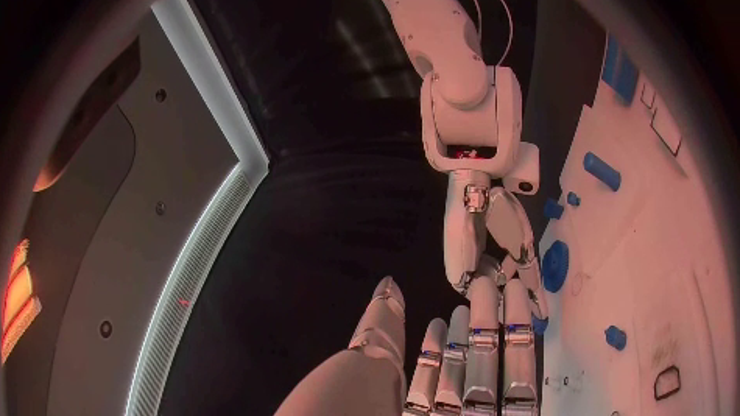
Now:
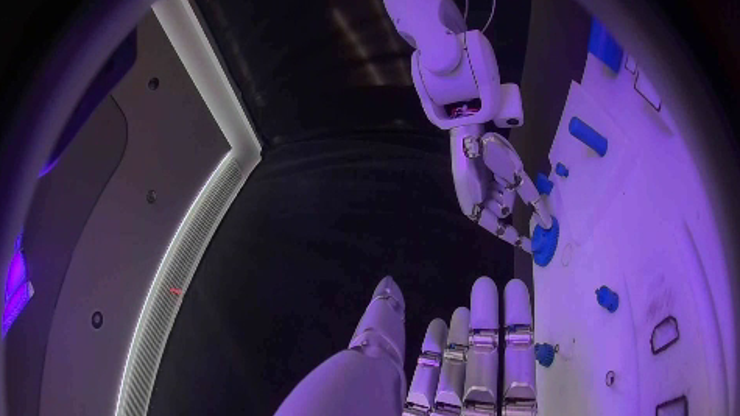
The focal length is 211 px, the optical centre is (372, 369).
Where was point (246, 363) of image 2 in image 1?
[254, 378]
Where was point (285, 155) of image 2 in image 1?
[293, 168]
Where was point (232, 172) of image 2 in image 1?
[240, 184]
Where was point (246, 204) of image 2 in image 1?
[254, 217]
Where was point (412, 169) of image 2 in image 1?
[419, 183]
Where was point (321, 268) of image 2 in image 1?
[329, 284]
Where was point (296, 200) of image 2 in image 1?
[304, 214]
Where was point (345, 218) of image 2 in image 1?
[352, 234]
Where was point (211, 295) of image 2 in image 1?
[219, 307]
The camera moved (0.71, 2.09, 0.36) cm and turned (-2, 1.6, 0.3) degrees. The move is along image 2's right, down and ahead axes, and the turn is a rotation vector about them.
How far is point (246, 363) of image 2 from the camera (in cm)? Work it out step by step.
In image 1: (254, 378)
Lens distortion: too large to triangulate
Estimated depth ≈ 70.6 cm
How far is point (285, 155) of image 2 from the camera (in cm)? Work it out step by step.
In image 1: (293, 168)
Lens distortion: too large to triangulate
Estimated depth ≈ 94.0 cm
